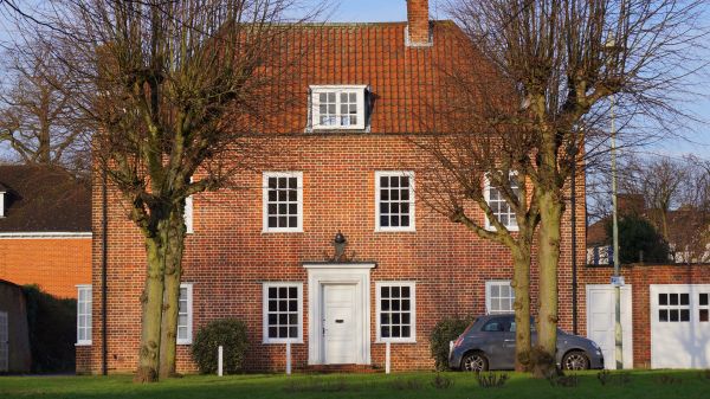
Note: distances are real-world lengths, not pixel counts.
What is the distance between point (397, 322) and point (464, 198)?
806 cm

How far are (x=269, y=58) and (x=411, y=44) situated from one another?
12.7 metres

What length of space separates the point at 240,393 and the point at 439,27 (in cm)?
2057

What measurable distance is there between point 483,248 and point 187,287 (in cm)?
800

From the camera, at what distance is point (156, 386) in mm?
22125

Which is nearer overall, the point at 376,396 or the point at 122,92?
the point at 376,396

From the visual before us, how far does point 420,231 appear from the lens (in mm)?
35531

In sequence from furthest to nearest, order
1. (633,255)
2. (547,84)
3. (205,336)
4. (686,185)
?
1. (686,185)
2. (633,255)
3. (205,336)
4. (547,84)

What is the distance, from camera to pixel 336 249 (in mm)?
35406

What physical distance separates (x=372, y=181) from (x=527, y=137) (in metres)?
11.4

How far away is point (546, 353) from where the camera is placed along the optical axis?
2306 cm

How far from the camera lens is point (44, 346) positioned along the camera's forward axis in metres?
45.2

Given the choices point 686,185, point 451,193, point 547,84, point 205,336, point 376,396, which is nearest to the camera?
point 376,396

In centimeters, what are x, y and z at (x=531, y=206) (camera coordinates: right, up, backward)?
(350, -14, -2611)

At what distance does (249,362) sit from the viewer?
115ft

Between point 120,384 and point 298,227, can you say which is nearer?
point 120,384

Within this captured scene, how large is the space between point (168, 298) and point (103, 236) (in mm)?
8833

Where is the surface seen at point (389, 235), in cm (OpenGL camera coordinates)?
(94, -95, -3547)

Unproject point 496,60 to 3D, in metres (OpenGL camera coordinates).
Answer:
(2.58, 2.53, -24.11)

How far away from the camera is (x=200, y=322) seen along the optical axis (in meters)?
35.2

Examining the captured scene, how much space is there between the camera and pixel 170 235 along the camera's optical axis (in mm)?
27312

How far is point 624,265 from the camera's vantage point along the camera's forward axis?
121 feet

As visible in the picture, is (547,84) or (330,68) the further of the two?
(330,68)
